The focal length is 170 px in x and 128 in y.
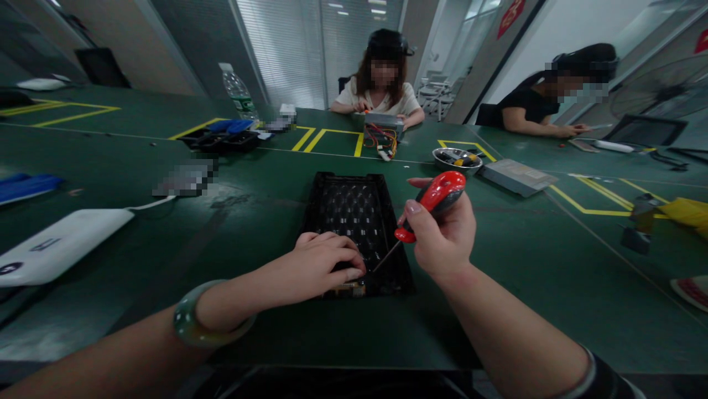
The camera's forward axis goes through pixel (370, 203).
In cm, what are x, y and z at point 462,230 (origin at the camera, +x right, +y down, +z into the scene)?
(8.5, 3.3, 15.8)

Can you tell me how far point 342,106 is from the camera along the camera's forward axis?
976 millimetres

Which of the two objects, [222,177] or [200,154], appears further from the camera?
[200,154]

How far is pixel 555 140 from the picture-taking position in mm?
1033

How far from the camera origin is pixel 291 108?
0.891 m

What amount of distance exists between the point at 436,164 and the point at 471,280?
528 mm

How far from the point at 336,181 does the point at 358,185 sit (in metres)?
0.061

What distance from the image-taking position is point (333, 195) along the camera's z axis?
43.0 centimetres

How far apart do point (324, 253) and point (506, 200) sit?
53.5cm

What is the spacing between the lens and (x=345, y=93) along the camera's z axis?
1.006 meters

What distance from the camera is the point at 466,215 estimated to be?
0.162 metres

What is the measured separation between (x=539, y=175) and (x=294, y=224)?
736 millimetres

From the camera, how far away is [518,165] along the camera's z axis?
23.25 inches

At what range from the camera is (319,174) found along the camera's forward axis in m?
0.430

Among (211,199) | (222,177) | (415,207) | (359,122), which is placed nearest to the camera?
(415,207)

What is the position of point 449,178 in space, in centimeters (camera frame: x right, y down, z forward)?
(6.9, -2.8, 14.8)

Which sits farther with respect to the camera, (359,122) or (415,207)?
(359,122)

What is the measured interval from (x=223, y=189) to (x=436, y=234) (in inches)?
19.55

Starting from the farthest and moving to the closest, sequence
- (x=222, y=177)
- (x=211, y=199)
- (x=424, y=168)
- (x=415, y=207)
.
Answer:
(x=424, y=168) → (x=222, y=177) → (x=211, y=199) → (x=415, y=207)

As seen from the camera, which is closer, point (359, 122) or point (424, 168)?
point (424, 168)

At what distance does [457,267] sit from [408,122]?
0.891 meters

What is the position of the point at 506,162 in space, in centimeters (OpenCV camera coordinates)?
(48.8, -19.2, 60.9)

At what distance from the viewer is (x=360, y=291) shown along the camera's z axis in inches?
9.34
